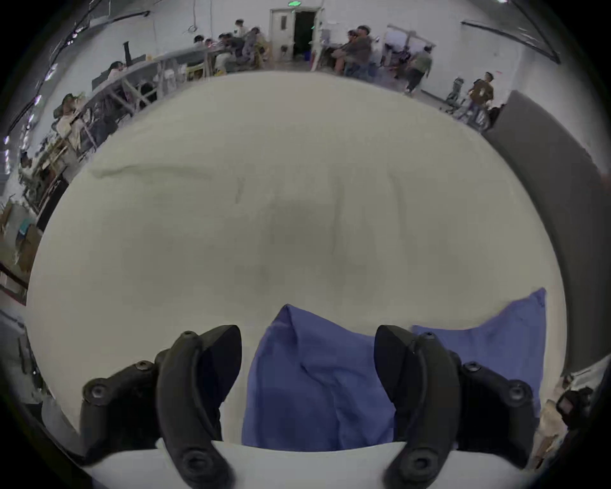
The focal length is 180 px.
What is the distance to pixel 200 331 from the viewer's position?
0.497 feet
